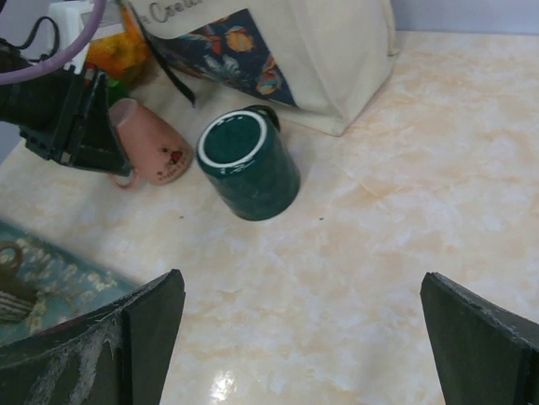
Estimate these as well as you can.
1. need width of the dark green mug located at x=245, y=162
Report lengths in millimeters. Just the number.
82
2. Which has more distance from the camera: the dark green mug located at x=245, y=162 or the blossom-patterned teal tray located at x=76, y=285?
blossom-patterned teal tray
